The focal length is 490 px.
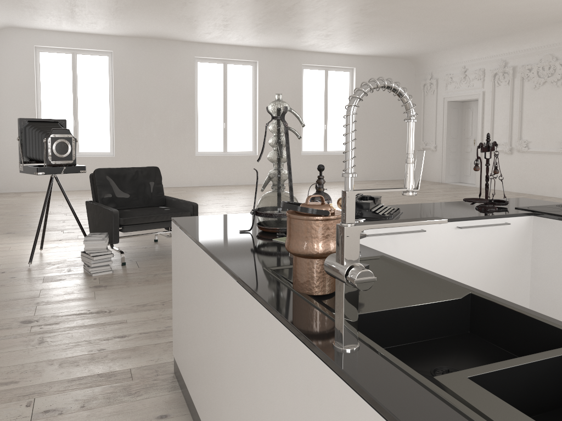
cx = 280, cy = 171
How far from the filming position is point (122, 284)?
4365mm

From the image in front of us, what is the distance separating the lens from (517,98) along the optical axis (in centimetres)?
1198

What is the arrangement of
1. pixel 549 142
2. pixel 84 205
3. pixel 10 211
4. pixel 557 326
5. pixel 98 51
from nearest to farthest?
1. pixel 557 326
2. pixel 10 211
3. pixel 84 205
4. pixel 549 142
5. pixel 98 51

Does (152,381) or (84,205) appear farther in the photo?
(84,205)

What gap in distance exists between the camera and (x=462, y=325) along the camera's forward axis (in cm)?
140

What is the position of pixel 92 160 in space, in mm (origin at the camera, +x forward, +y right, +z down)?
(12035, -4676, -269)

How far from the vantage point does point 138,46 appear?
1227 centimetres

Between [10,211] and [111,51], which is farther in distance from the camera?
[111,51]

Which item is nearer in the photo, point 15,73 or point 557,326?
point 557,326

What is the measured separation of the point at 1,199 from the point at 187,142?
4565mm

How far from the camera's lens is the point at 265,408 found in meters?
1.34

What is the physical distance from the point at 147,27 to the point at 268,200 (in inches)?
392

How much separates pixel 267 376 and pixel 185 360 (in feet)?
4.04

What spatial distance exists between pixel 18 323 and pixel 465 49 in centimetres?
1275

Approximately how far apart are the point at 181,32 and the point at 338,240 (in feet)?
37.4

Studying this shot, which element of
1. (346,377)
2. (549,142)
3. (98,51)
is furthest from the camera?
(98,51)

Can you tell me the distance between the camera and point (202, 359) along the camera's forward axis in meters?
2.05

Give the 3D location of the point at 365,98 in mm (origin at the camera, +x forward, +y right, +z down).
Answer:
(14899, 2587, -2255)

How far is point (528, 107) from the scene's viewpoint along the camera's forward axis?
38.3 feet

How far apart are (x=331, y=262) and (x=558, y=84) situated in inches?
464

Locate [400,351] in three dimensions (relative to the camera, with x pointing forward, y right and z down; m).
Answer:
(1.28, 0.32, 0.48)

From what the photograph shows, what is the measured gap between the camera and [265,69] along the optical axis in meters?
13.6

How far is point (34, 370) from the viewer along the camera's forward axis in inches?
109
